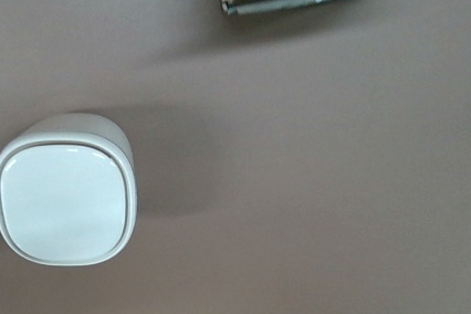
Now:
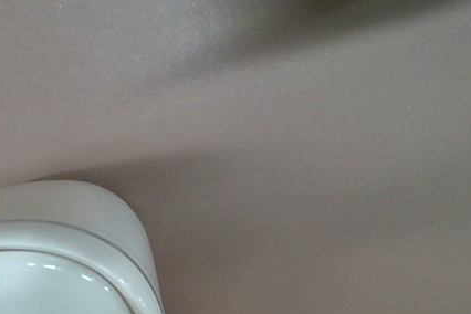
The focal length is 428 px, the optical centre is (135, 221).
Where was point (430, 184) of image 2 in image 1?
[286, 131]
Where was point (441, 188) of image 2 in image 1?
[291, 134]
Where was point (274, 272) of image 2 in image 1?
[199, 173]
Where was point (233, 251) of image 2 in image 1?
[178, 159]
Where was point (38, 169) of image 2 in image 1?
[75, 104]
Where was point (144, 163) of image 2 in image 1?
[133, 106]
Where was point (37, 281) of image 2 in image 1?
[87, 152]
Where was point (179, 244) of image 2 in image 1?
[149, 153]
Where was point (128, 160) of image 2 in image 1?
[125, 104]
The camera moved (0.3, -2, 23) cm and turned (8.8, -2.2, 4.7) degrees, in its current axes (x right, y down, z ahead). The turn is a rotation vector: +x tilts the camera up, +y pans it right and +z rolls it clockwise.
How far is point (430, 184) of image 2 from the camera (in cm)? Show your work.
Match in image 1: (286, 131)
Lens distortion: small
With the camera's turn undone = (286, 131) rotated by (-8.8, 2.2, -4.7) degrees = (296, 185)
Shift in x = 296 - 430 = -134 px
Pixels from centre = 296 - 135 = 161 px
Depth = (focal length * move right - pixels from centre * move ahead) / shift = (428 * 0.3 - 161 * 23) / (-134) = (128.4 - 3703) / (-134) = -3574.6 / (-134) = 26.7 cm
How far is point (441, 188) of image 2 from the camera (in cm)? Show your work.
Match in image 1: (291, 134)
Lens distortion: small
With the camera's turn undone = (291, 134) rotated by (-8.8, 2.2, -4.7) degrees = (301, 187)
Shift in x = 301 - 441 = -140 px
Pixels from centre = 301 - 135 = 166 px
Depth = (focal length * move right - pixels from centre * move ahead) / shift = (428 * 0.3 - 166 * 23) / (-140) = (128.4 - 3818) / (-140) = -3689.6 / (-140) = 26.4 cm
